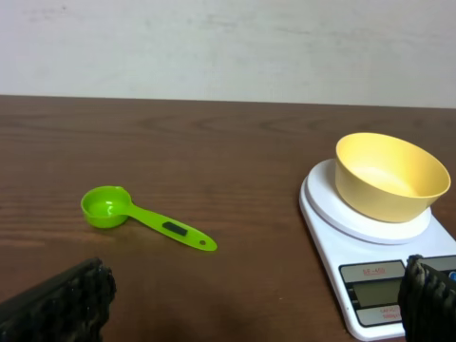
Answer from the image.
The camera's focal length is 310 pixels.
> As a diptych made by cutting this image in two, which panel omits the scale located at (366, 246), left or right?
left
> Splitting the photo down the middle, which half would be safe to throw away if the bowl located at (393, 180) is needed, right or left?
left
